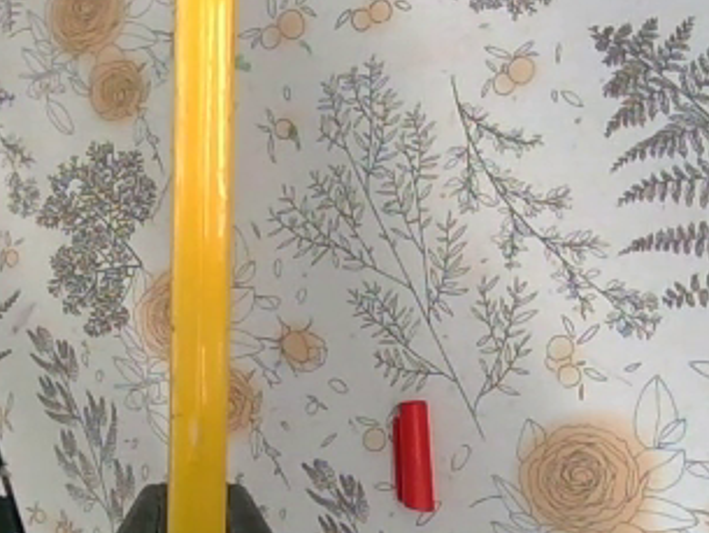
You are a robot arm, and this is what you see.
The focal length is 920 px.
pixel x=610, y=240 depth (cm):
35
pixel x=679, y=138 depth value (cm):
35
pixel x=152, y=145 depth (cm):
40
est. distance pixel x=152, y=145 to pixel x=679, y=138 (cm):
21
